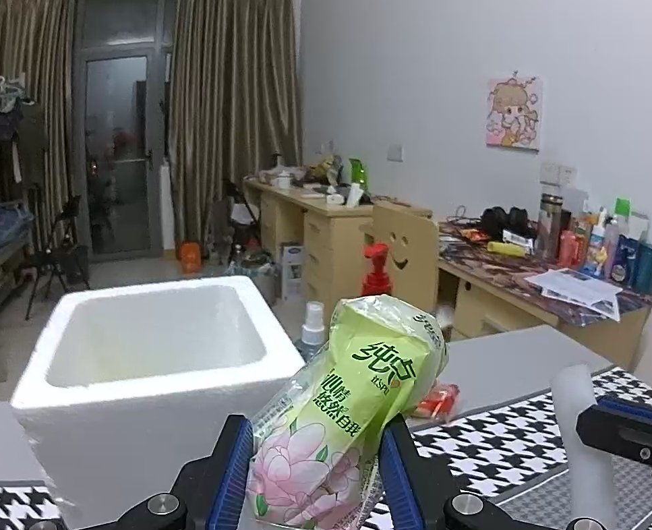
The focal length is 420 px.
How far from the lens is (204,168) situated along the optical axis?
3522mm

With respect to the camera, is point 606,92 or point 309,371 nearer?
point 309,371

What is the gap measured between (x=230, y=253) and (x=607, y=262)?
9.267 feet

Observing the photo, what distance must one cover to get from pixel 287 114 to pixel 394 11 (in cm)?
169.4

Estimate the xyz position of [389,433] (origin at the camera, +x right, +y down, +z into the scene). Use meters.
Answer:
(0.017, 0.044, 0.103)

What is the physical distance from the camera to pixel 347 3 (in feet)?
8.80

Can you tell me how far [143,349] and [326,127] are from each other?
315.3 cm

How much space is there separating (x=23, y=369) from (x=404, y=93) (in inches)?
101.12

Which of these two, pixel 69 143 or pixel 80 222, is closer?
pixel 69 143

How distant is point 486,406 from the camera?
0.46 metres

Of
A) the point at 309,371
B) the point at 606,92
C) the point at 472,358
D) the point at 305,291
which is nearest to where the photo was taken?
the point at 309,371

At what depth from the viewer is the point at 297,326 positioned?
7.858ft

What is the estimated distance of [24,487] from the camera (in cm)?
27.3

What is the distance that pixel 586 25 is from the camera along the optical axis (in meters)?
1.09

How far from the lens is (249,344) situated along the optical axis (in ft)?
0.99

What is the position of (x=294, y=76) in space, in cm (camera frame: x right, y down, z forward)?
(-28.2, -178.3, 362.6)

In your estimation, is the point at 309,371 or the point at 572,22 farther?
the point at 572,22

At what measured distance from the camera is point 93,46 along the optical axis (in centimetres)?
299.2

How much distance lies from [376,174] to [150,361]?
2384mm

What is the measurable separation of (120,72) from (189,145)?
3.342ft

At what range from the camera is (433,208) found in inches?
81.70

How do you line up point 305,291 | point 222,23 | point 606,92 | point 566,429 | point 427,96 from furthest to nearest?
point 222,23 → point 305,291 → point 427,96 → point 606,92 → point 566,429

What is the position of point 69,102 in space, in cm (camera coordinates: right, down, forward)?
(-219.4, -150.3, 293.7)
